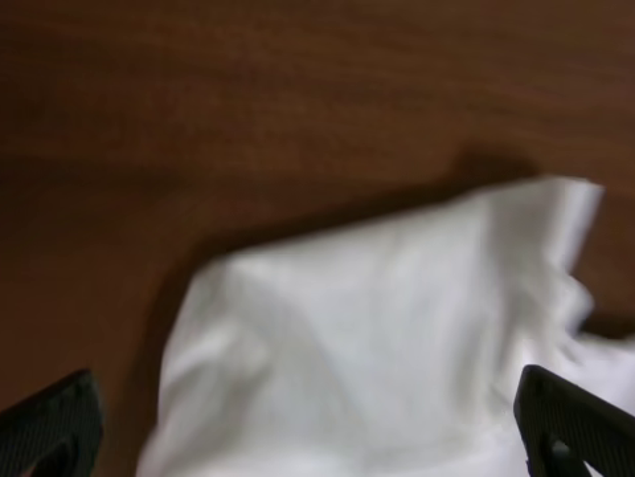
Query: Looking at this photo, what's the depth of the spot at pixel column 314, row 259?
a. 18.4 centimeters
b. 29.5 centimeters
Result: a.
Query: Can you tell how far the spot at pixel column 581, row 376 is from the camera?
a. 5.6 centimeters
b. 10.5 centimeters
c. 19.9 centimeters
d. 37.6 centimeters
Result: c.
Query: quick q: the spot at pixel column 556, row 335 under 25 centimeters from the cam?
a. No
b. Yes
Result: b.
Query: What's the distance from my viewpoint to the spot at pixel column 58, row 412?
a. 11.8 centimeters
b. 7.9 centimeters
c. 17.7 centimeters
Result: b.
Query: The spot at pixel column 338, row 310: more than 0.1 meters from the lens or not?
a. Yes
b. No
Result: a.
